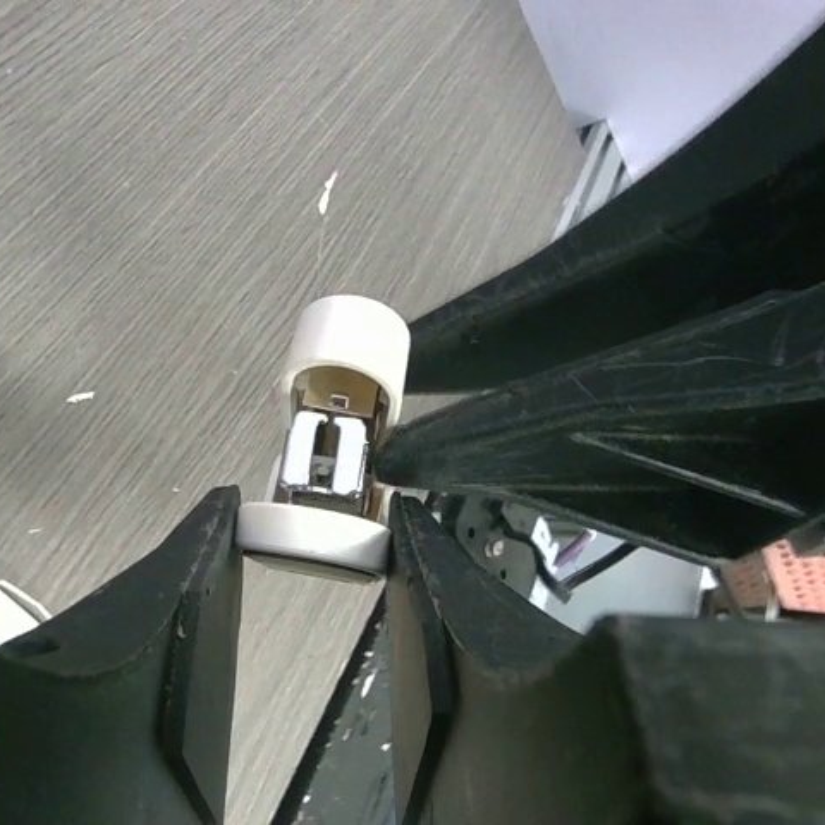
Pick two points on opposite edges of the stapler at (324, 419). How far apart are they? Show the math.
Physical span: about 4.9 cm
Edge pixels: (308, 575), (338, 296)
Apparent span = sqrt((338 - 308)^2 + (575 - 296)^2) = 281 px
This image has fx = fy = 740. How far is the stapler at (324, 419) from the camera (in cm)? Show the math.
Distance from the camera = focal length * physical span / apparent span = 740 * 4.9 / 281 = 12.9 cm
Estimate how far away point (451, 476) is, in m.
0.136
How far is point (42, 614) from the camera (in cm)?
23.0
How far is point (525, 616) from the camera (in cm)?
8.4
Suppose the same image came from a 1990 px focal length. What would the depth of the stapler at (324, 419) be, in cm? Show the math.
Distance from the camera = focal length * physical span / apparent span = 1990 * 4.9 / 281 = 34.7 cm
